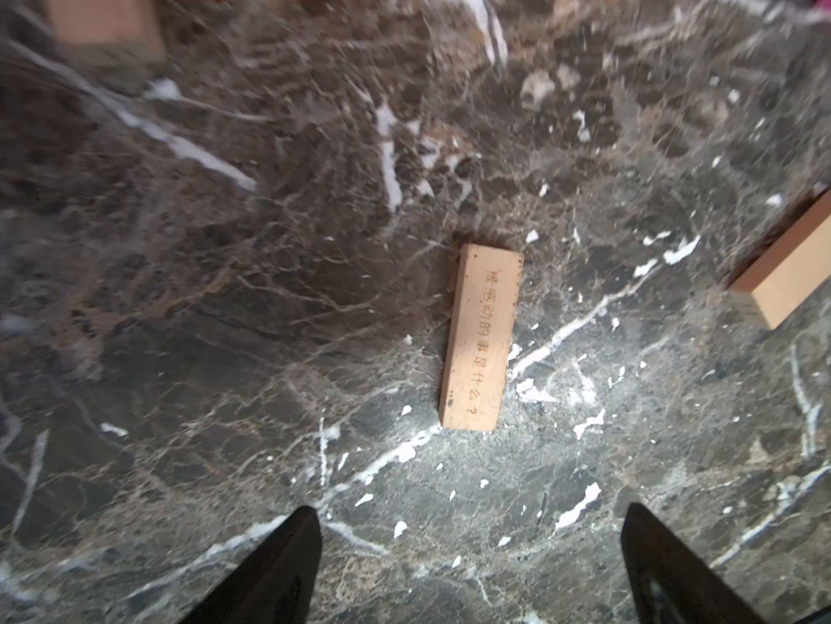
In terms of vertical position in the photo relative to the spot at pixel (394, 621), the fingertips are further up.
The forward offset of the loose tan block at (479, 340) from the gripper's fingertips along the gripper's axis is 7 cm.
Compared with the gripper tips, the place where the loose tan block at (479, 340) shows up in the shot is higher.
